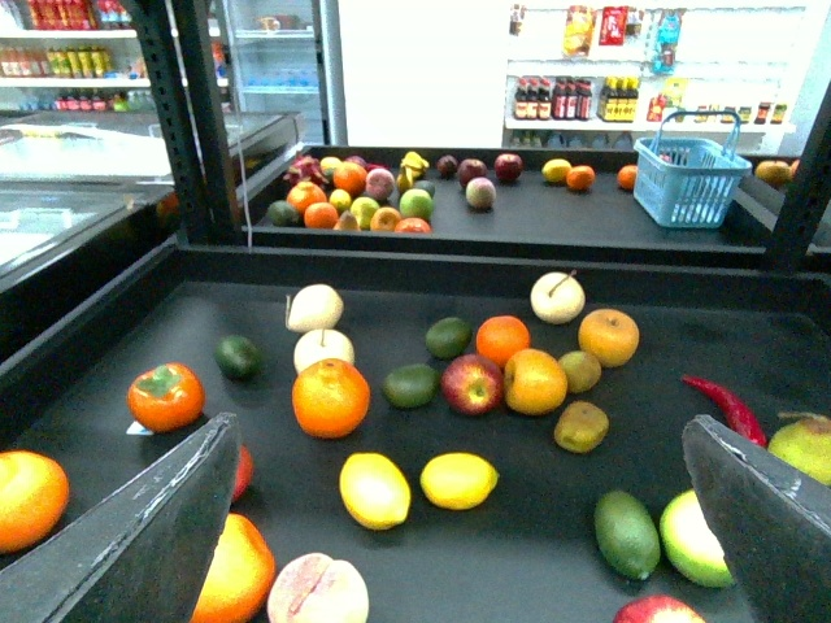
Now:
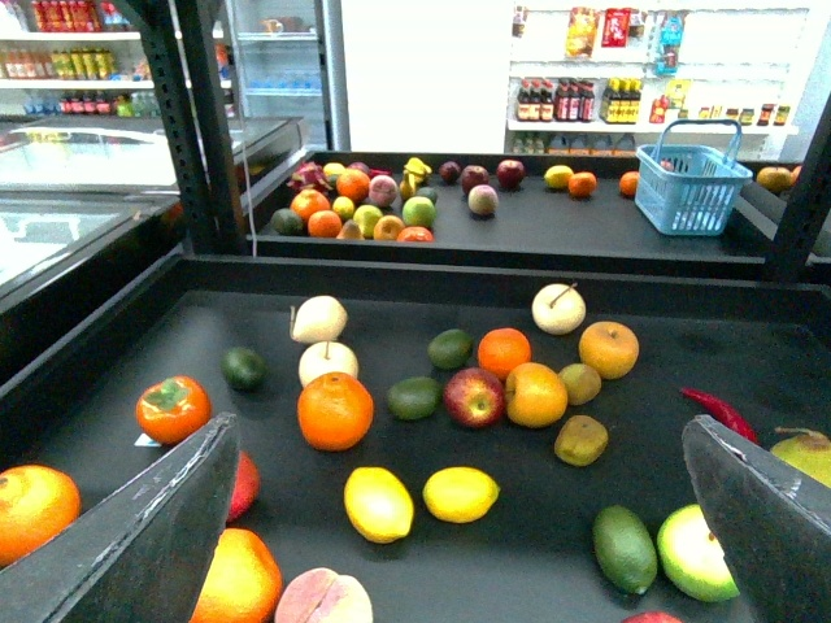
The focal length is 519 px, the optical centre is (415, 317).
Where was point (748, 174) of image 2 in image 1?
[747, 165]
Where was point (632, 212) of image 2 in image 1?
[631, 204]
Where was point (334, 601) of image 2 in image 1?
[328, 586]
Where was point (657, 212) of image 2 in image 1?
[656, 204]
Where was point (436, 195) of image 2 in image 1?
[434, 188]
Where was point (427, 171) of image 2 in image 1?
[425, 166]
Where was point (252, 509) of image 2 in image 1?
[245, 496]
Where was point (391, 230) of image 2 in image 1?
[388, 221]
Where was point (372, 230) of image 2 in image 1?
[368, 221]
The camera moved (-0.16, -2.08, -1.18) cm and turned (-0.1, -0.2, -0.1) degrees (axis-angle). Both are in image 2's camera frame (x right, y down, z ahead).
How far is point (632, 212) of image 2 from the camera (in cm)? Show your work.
Match in image 1: (631, 204)
Lens distortion: small
Corrected for the turn = (631, 204) rotated by (0.1, 0.2, 0.1) degrees = (633, 203)
Parallax in y = 203 − 212 = -9 px, too small to triangulate
Estimated depth ≈ 158.3 cm
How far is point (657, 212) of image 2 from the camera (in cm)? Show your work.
Match in image 1: (656, 204)
Lens distortion: small
Corrected for the turn = (656, 204) rotated by (0.1, 0.2, 0.1) degrees = (658, 203)
Parallax in y = 203 − 212 = -9 px, too small to triangulate
Estimated depth ≈ 143.2 cm
